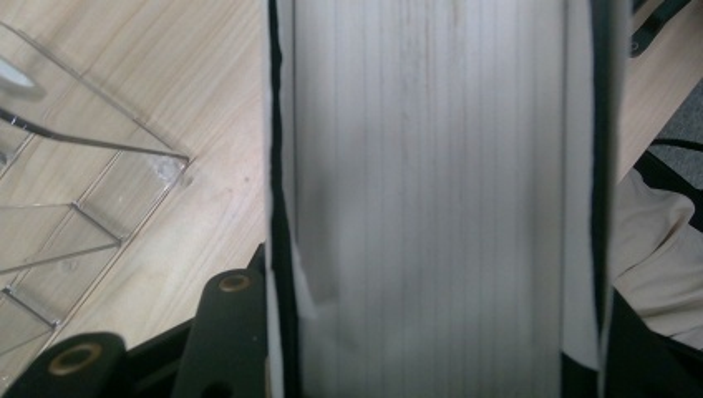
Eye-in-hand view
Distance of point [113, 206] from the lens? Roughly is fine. Maybe 26 cm.
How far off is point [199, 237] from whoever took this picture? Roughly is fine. It's 27 cm away.
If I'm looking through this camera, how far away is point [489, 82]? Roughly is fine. I'd estimate 6 cm.
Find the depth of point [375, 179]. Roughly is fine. The camera is 7 cm from point [375, 179].
